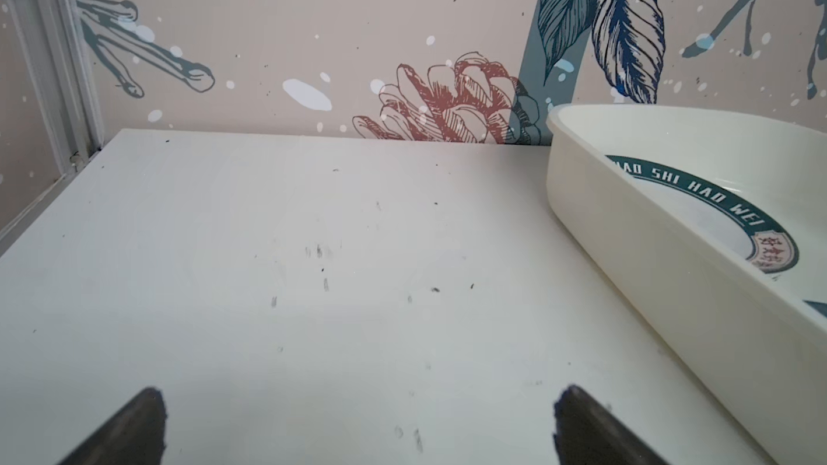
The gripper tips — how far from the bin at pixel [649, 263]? 265 mm
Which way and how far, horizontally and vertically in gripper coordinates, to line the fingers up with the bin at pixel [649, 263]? 201 mm to the right and 80 mm down
